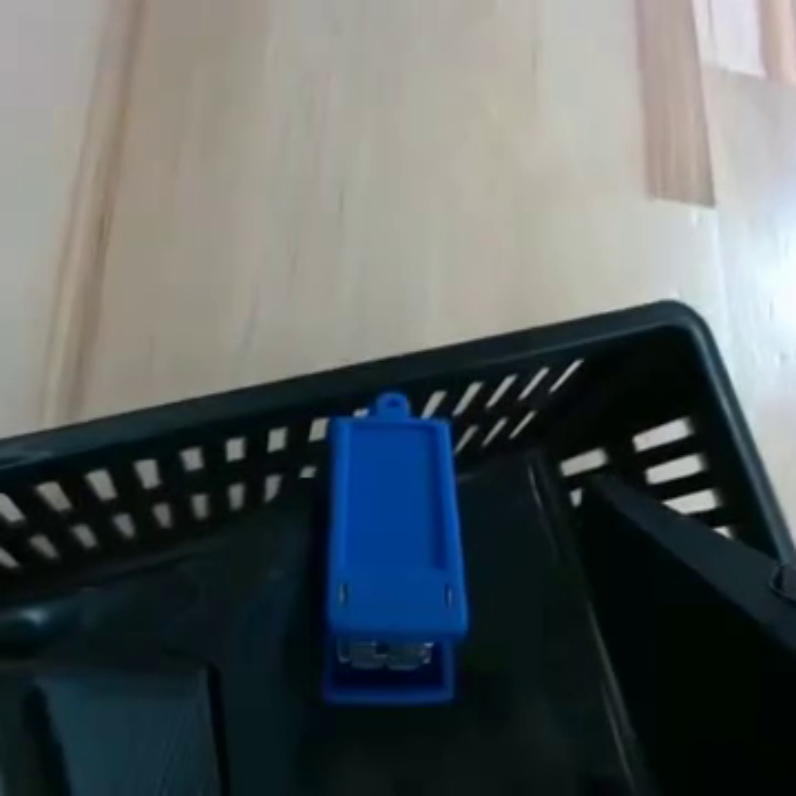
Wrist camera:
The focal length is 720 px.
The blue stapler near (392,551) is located 0.022 m from the end effector's fingertips.
